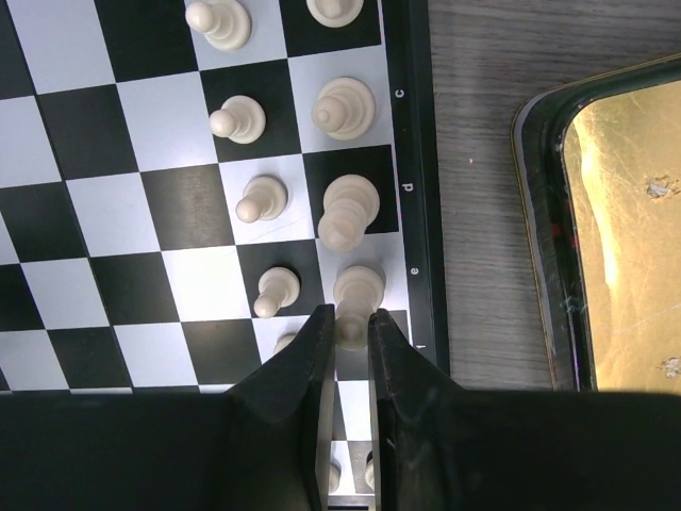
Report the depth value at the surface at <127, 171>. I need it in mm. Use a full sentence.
In this image, the depth of the surface at <127, 171> is roughly 176 mm.
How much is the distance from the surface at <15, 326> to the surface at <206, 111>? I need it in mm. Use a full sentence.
The vector from the surface at <15, 326> to the surface at <206, 111> has a length of 135 mm.
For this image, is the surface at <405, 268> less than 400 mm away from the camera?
Yep
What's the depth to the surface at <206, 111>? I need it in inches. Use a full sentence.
Along the camera's viewing axis, the surface at <206, 111> is 6 in out.
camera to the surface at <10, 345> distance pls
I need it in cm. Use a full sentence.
The z-distance from the camera to the surface at <10, 345> is 21 cm.
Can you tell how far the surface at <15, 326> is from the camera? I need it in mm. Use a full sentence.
From the lens, the surface at <15, 326> is about 209 mm away.
